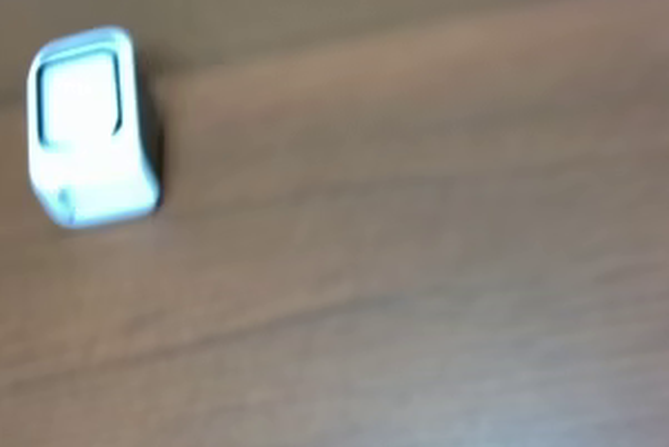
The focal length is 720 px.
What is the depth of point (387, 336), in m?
0.457
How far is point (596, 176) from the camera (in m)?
0.478
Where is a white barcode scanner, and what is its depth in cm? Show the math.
Position in the image: (96, 136)
Edges: (72, 35), (107, 221)
Size in the image = sqrt((107 - 72)^2 + (221 - 35)^2) = 189 px
True size: about 14.9 cm
Distance from the camera = focal length * true size / size in the image = 720 * 14.9 / 189 = 56.8 cm
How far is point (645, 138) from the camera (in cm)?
48.4
